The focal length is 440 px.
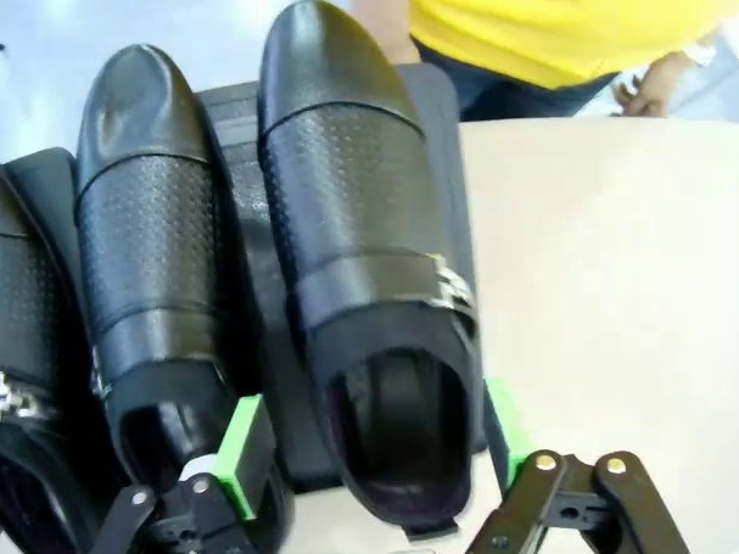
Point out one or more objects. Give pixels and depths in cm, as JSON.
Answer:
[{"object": "matching shoe", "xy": [150, 224], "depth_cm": 16.9}]

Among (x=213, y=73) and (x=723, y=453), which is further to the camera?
(x=213, y=73)

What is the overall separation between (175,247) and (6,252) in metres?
0.110

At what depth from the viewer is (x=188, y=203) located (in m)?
0.178

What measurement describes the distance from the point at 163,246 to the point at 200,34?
135.4cm

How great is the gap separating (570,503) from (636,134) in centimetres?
42.8

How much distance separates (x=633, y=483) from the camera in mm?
82

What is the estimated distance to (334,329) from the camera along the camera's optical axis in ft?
0.464

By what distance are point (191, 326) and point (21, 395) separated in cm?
10.2

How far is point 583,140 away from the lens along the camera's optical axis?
0.376 metres

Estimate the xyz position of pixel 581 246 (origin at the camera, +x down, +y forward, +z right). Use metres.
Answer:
(-0.027, 0.365, 0.189)

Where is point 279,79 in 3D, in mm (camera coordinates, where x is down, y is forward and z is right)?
(-85, 176, -39)

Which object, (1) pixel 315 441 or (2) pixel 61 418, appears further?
(1) pixel 315 441

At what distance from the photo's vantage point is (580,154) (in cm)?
37.4

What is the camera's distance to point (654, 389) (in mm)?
363

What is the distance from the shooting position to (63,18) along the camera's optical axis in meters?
1.148

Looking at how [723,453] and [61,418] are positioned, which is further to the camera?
[723,453]

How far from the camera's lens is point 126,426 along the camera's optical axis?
0.151 metres
